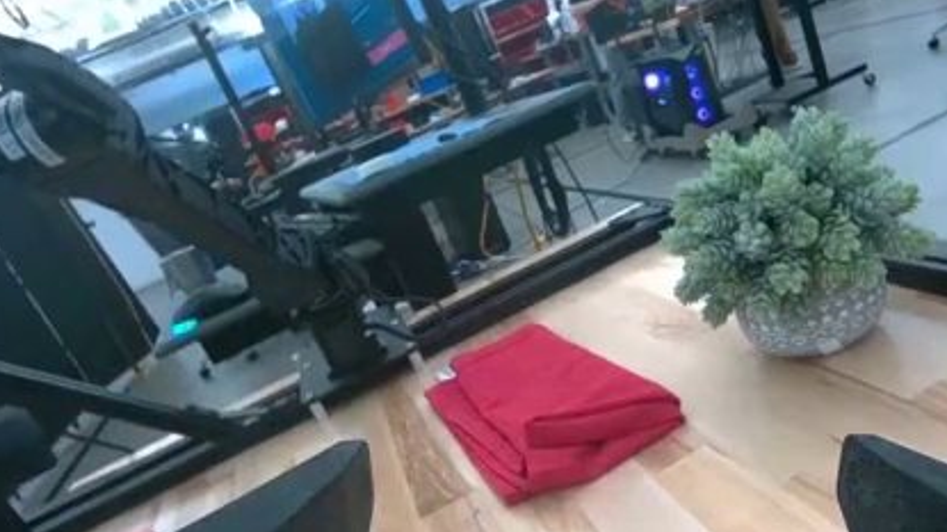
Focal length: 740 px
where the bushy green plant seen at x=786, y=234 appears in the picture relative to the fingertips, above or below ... above
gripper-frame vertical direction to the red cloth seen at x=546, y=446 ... down
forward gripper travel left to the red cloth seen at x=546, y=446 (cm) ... 31.2
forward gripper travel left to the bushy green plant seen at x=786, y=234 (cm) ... 30.0
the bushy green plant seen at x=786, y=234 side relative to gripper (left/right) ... right
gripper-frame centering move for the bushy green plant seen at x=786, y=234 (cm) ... right by 12.4 and down by 3.3
